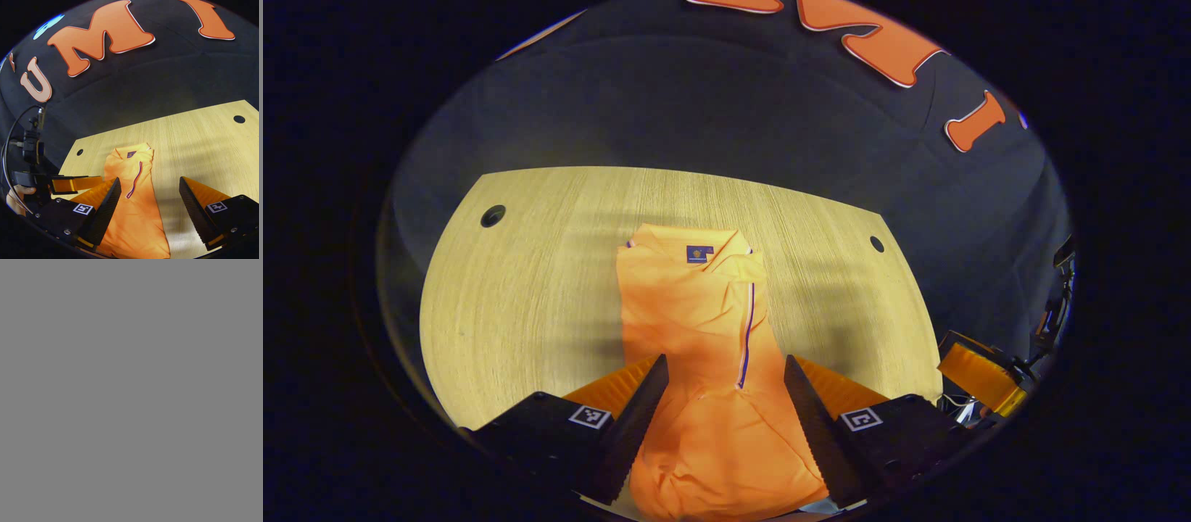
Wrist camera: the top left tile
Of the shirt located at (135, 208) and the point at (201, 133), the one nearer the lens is the shirt located at (135, 208).
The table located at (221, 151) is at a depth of 0.276 m.
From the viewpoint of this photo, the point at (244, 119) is 0.296 m away.
